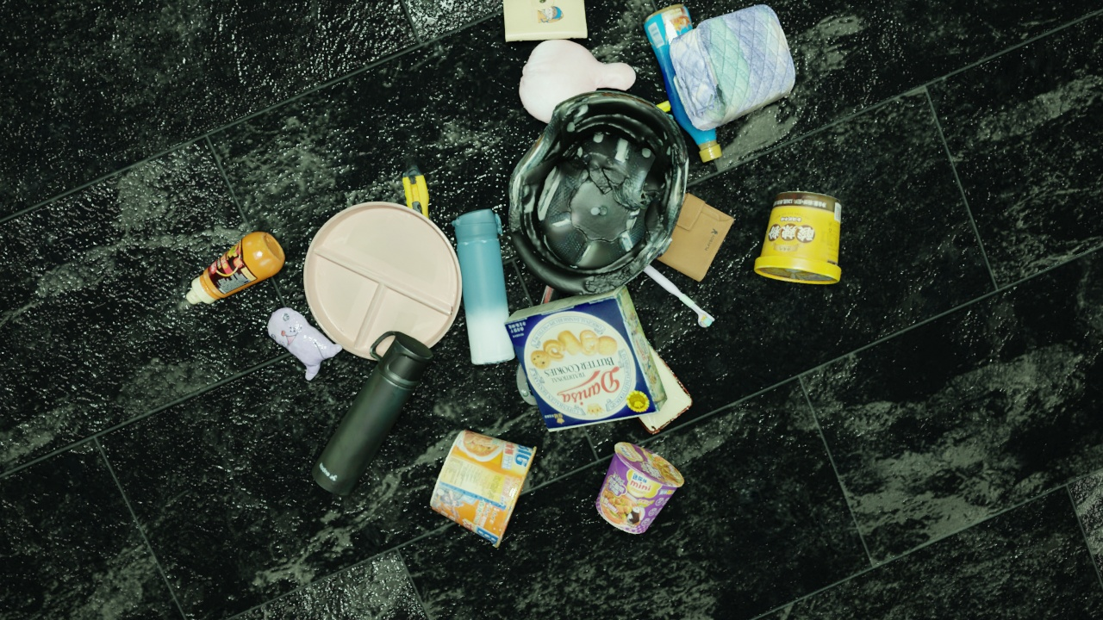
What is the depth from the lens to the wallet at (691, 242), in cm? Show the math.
Edges: (711, 206), (677, 270)
Real size across the line of sight ≈ 10.8 cm
Size in the image = √((711 − 677)² + (270 − 206)²) = 72 px
Focal length ≈ 790 px
Depth = focal length × real size ÷ size in the image = 790 × 10.8 ÷ 72 = 118.5 cm
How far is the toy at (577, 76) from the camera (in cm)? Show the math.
Edges: (525, 108), (629, 65)
Real size across the line of sight ≈ 16.1 cm
Size in the image = √((629 − 525)² + (108 − 65)²) = 113 px
Depth = focal length × real size ÷ size in the image = 790 × 16.1 ÷ 113 = 112.6 cm
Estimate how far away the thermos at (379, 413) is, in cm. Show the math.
Edges: (409, 335), (327, 491)
Real size across the line of sight ≈ 25.2 cm
Size in the image = √((409 − 327)² + (491 − 335)²) = 176 px
Depth = focal length × real size ÷ size in the image = 790 × 25.2 ÷ 176 = 113.1 cm
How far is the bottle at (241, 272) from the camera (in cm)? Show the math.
Edges: (186, 297), (279, 244)
Real size across the line of sight ≈ 15.3 cm
Size in the image = √((279 − 186)² + (297 − 244)²) = 107 px
Depth = focal length × real size ÷ size in the image = 790 × 15.3 ÷ 107 = 113.0 cm
